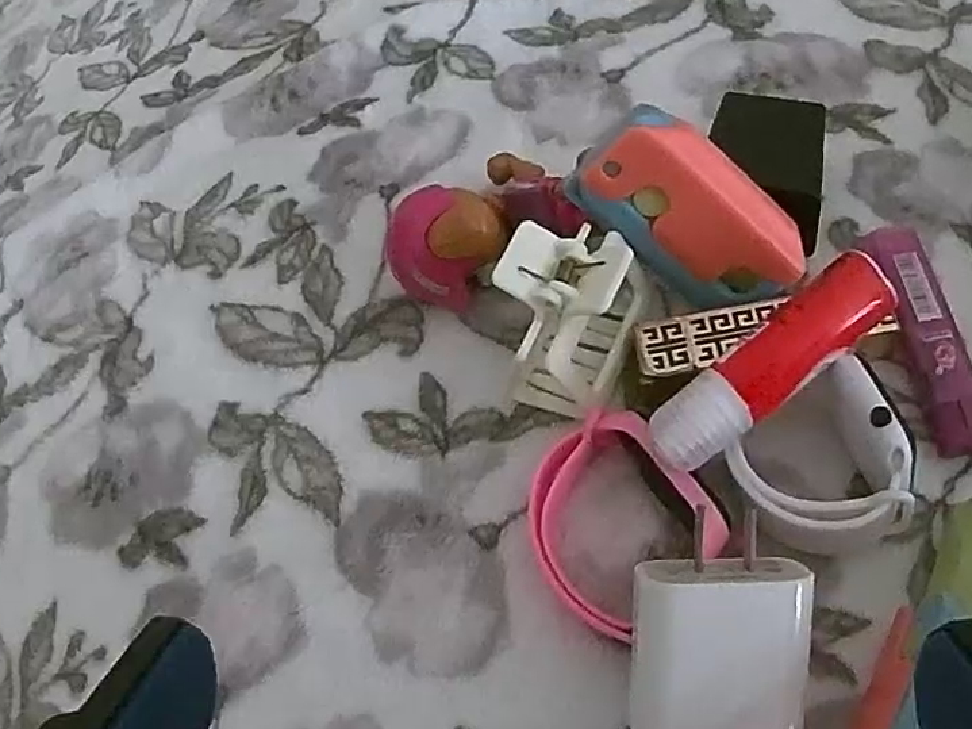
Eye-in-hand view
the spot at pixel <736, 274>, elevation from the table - 1.7 centimetres
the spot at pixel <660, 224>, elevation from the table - 3.4 centimetres
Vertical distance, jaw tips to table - 9.4 centimetres
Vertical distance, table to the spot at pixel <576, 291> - 4.0 centimetres
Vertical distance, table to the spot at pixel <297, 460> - 0.0 centimetres
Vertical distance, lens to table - 22.3 centimetres
